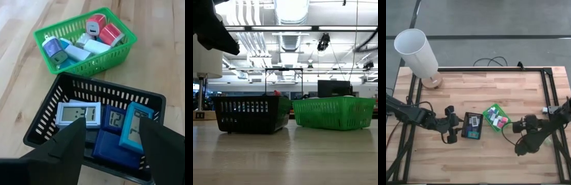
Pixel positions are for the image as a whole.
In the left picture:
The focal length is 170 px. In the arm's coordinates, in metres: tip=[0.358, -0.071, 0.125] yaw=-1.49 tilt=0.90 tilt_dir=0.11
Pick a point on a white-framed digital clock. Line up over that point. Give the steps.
White-framed digital clock: pixel (79, 113)
Going straight down, the gripper lands at: (109, 157)
Offset right in the picture ≈ -0.041 m
Offset up in the picture ≈ 0.061 m
Picture right, in the arm's axes = (cos(yaw), sin(yaw)) = (cos(-1.49), sin(-1.49)) = (0.081, -0.997)
Picture up, in the arm's axes = (-sin(yaw), cos(yaw)) = (0.997, 0.081)
Move = offset right · picture right + offset up · picture up = -0.041 · (0.081, -0.997) + 0.061 · (0.997, 0.081) = (0.057, 0.046) m
New position = tip + move = (0.358, -0.071) + (0.057, 0.046) = (0.415, -0.025) m
Distance to move = √(0.057² + 0.046²) = 0.073 m
Already lined up (within 0.02 m)? 0.073 ≥ 0.02, so no
